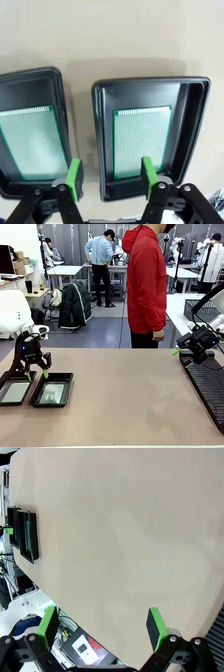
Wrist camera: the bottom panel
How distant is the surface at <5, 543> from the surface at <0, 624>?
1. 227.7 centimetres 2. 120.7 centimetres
2.
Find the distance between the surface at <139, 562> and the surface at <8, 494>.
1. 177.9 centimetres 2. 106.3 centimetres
1.
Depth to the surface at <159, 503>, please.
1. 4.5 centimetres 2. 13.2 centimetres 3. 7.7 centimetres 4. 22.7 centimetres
4.
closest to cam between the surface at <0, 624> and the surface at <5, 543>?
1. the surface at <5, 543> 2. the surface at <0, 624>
2.
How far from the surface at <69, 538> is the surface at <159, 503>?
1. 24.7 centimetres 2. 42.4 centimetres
1.
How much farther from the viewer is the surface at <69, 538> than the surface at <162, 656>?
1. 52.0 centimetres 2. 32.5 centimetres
2.
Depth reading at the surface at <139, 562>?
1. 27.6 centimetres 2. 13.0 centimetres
1.
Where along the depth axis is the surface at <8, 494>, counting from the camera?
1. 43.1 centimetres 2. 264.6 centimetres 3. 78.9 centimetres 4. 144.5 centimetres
4.
